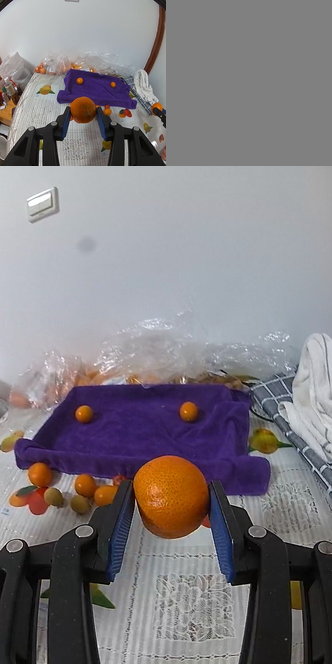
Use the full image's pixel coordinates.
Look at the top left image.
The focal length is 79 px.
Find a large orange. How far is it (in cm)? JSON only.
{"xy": [83, 111], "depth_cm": 10.4}
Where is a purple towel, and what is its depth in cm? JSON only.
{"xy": [97, 92], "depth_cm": 39.5}
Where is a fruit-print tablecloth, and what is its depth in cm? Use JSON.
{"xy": [44, 108], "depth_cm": 26.8}
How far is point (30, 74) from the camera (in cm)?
49.2
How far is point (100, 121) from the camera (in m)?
0.089
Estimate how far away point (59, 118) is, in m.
0.087
